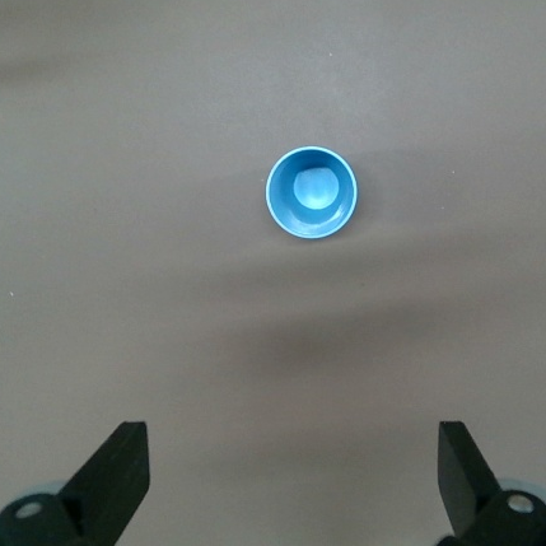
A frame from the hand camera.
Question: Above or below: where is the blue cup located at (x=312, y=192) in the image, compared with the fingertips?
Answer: above

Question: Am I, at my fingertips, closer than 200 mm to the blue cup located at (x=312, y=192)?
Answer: no

